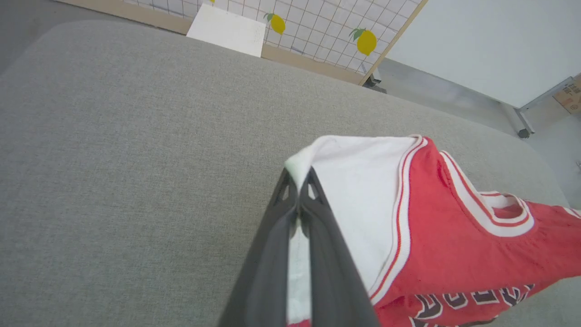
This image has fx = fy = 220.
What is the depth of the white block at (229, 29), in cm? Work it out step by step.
Actual size ≈ 22.0 cm
Opposite edges: (194, 19), (263, 39)
Size in pixels = √((263 - 194)² + (39 - 19)²) = 72 px
Distance = focal length · actual size / size in pixels = 220 · 22.0 / 72 = 67.2 cm
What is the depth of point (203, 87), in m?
0.29
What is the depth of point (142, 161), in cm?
22.3
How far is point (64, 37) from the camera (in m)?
0.28
